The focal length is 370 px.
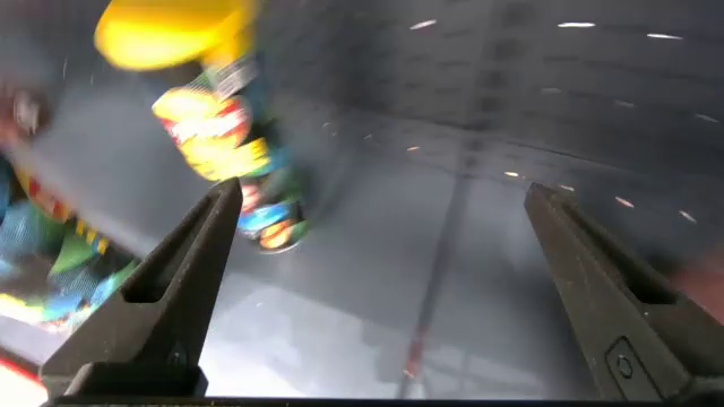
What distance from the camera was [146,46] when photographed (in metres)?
0.180

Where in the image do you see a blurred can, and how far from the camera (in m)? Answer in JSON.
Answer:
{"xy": [221, 124], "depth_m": 0.218}

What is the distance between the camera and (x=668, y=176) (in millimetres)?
293

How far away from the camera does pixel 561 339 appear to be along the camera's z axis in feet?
0.968

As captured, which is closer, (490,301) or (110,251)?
(110,251)

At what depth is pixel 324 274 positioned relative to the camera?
0.342 metres

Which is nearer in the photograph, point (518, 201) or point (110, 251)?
point (110, 251)

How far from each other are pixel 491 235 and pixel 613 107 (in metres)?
0.145

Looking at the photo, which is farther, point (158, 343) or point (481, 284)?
point (481, 284)

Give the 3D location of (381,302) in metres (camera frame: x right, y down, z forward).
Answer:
(0.018, 0.085, 0.323)

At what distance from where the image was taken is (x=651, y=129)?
0.272 meters

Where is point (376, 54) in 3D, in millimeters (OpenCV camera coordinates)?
(13, -129, 323)

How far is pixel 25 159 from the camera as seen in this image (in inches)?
18.07

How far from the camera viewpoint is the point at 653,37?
0.756ft

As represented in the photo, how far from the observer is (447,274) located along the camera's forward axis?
33.5cm

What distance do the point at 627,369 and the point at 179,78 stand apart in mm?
214

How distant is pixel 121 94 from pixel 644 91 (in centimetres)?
59.5

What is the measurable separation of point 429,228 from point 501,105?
13.0 centimetres
